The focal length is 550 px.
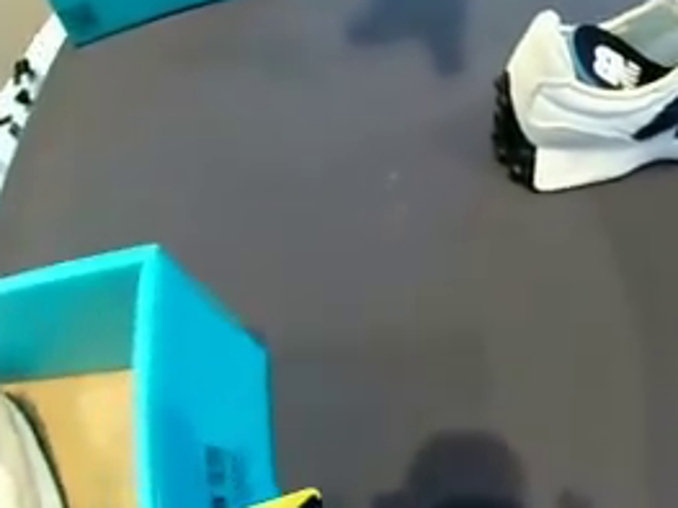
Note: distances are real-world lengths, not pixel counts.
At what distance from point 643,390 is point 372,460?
174 mm

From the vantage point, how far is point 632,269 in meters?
0.327

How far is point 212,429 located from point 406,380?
0.422 feet

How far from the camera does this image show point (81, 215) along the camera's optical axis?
0.465m

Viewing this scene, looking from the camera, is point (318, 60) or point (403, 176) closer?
point (403, 176)

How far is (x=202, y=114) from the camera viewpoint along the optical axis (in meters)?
0.483

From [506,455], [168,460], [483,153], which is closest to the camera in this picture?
[168,460]

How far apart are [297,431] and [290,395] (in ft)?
0.078

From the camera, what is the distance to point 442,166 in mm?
398

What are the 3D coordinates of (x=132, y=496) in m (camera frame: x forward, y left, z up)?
(0.332, 0.153, -0.155)

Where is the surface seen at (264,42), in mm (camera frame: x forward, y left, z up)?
(514, 86, 206)

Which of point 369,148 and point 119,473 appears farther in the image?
point 369,148

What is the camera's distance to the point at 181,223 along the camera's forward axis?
430mm

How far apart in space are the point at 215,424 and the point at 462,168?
0.819 feet

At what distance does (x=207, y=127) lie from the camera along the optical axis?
473 mm

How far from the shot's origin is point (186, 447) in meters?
0.231

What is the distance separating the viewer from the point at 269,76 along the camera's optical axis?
19.19 inches

